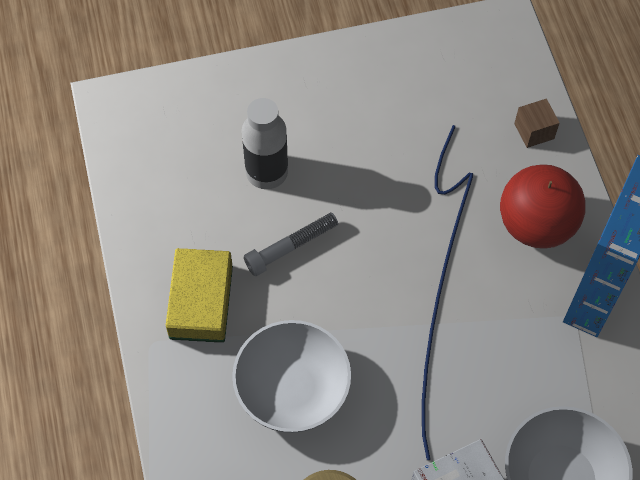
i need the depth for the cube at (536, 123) 50.8in
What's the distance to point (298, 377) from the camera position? 47.0in
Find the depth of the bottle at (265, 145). 47.9in
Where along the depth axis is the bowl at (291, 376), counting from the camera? 47.0in
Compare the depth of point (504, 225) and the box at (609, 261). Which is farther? point (504, 225)
